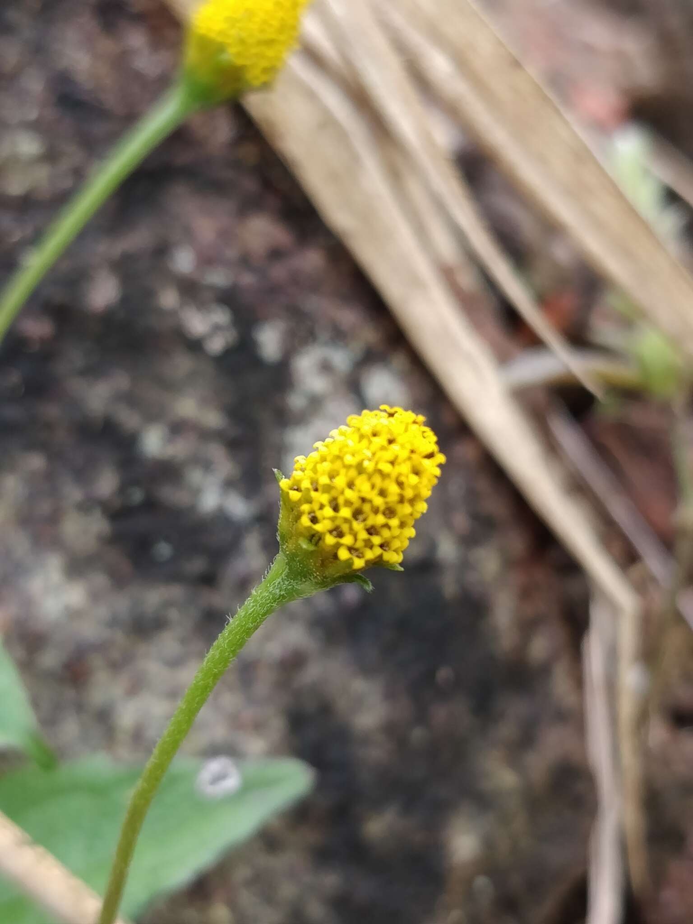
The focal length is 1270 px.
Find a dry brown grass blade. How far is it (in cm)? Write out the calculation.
Location: (417, 289)
Edges: (280, 79), (624, 607)
Size in the image = √((624 − 280)² + (607 − 79)²) = 630 px
Actual size ≈ 4.2 cm
Distance = focal length × actual size ÷ size in the image = 1270 × 4.2 ÷ 630 = 8.5 cm
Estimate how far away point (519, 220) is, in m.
0.102
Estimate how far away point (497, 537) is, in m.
0.086
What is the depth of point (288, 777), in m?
0.066
